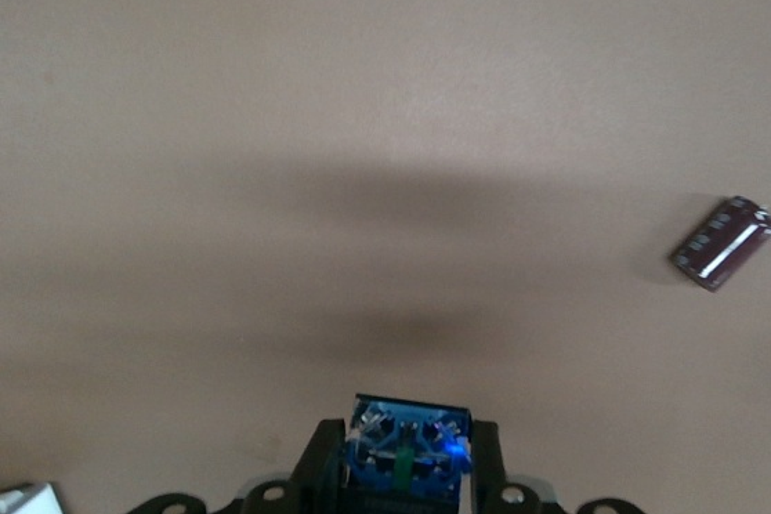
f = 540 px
(1) What is the longest measurement of the brown chip (cm)? Digits only.
Solution: 5.3
(2) What width must the gripper clear to close on the brown chip (cm)? Digits only.
Solution: 3.3
(3) Which object lies further away from the lens, the brown chip or the button?
Solution: brown chip
(4) Q: distance between the brown chip @ (724, 242) and the button @ (404, 438) (cm)? Digits only.
Solution: 23.2
